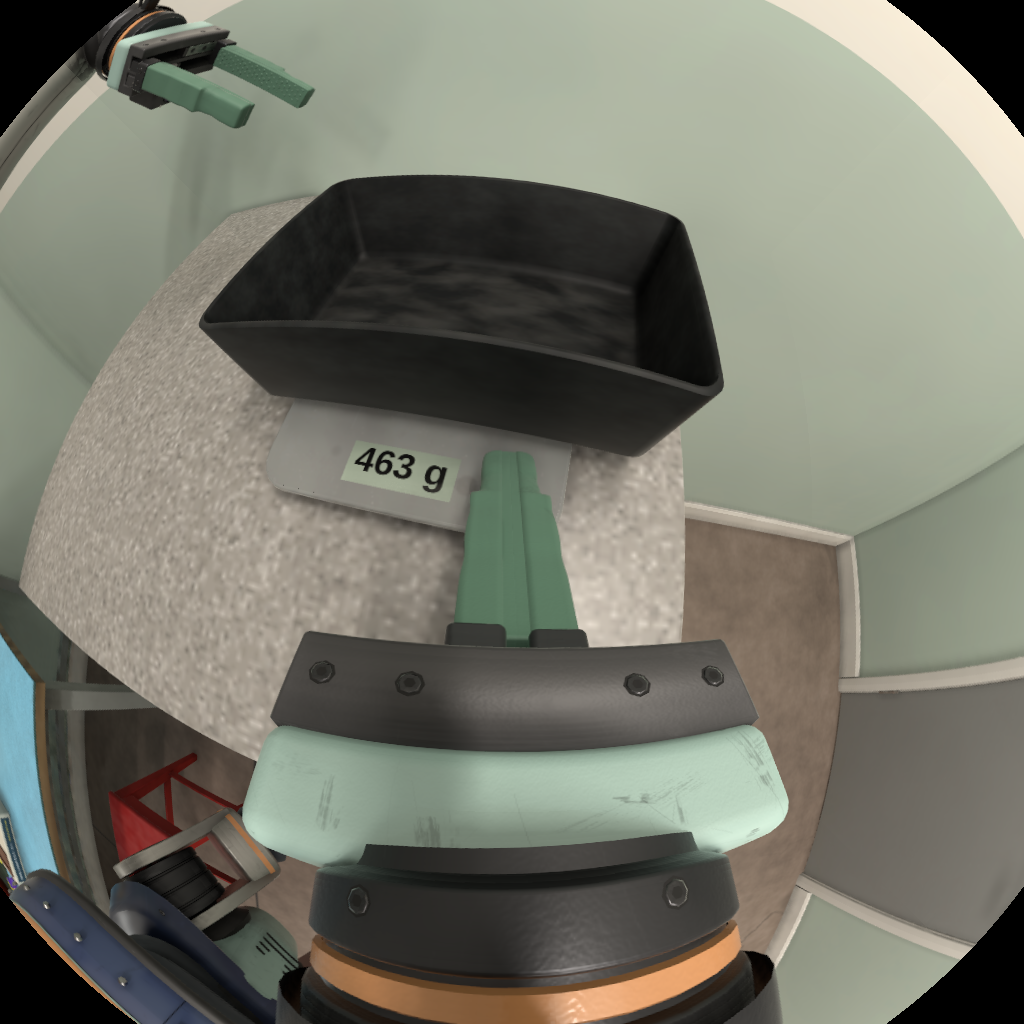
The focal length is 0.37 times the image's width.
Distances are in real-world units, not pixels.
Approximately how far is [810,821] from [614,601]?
5.455 ft

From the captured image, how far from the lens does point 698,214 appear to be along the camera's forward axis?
1.077 feet

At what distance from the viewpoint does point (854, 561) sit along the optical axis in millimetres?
1049

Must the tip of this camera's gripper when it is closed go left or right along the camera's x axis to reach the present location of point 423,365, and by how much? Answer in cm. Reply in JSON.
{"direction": "left", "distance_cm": 3.5}

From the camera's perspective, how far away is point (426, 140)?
0.938ft

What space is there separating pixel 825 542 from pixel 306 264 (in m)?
1.704

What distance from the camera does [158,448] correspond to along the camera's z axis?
0.204 m

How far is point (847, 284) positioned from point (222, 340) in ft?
2.280

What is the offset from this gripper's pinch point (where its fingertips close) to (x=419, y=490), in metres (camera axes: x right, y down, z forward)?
(-0.044, 0.008, 0.018)

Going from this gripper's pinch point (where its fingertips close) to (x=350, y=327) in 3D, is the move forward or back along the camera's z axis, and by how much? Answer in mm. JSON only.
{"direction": "back", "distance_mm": 39}

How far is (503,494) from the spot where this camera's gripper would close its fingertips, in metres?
0.040

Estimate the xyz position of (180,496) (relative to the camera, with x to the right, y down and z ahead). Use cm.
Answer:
(-22.8, -1.1, 19.3)

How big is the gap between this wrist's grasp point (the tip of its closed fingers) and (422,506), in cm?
4.8

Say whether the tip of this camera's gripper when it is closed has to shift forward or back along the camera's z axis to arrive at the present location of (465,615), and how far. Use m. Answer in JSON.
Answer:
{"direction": "back", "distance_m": 0.086}

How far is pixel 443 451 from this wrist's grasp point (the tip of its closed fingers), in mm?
45

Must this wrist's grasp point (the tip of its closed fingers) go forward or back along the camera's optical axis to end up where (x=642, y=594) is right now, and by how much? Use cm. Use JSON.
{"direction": "forward", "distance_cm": 2.6}

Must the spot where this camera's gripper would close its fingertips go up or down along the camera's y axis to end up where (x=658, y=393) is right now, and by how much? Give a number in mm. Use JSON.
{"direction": "up", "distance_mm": 26}

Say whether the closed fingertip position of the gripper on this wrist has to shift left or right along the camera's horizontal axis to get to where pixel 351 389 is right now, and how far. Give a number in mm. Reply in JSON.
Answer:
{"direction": "left", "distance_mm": 80}

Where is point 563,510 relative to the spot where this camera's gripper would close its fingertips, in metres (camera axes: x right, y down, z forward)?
(0.030, 0.018, 0.039)

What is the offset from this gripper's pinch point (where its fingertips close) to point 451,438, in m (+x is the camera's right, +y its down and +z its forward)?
(-0.030, -0.020, 0.030)
